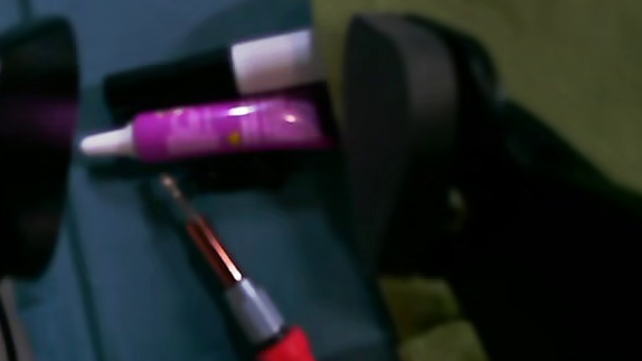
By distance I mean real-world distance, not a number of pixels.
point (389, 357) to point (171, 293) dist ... 71 mm
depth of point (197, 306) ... 197 mm
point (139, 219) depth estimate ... 192 mm
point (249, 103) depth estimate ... 181 mm
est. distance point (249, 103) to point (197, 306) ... 68 mm
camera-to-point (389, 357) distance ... 202 mm
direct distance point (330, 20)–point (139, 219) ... 87 mm
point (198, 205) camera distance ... 194 mm
